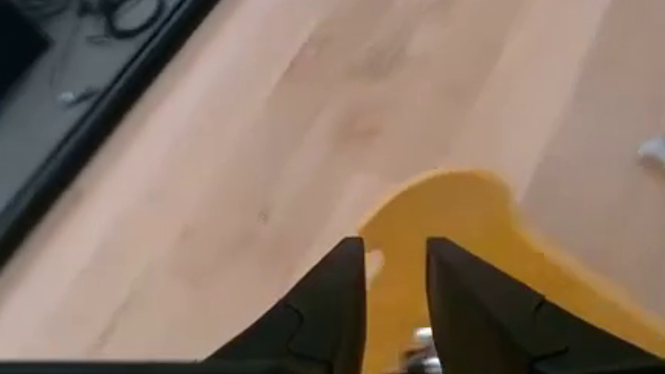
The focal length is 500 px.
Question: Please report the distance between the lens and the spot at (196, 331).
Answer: Somewhere near 0.281 m.

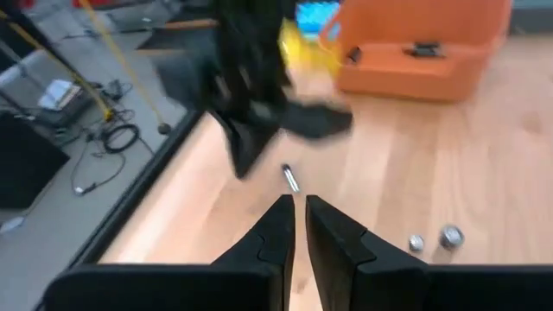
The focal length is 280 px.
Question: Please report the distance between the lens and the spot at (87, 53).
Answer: Somewhere near 3.349 m.

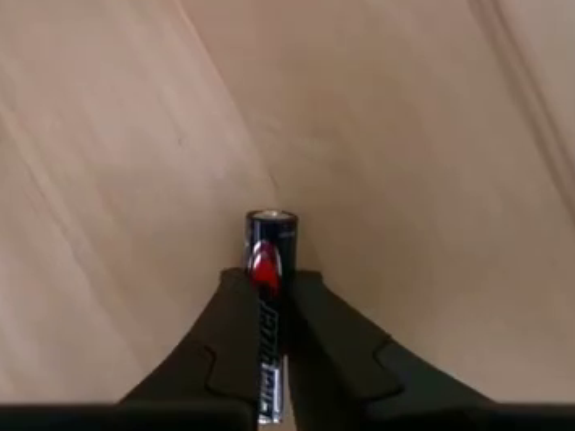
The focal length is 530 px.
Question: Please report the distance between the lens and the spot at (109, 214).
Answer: Somewhere near 0.109 m.

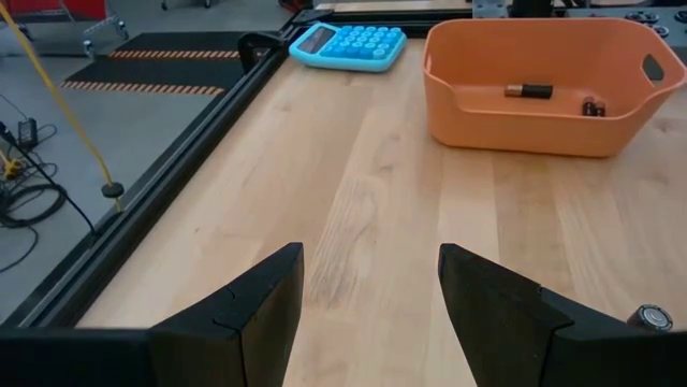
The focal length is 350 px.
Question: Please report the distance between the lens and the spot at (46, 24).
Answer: Somewhere near 3.078 m.

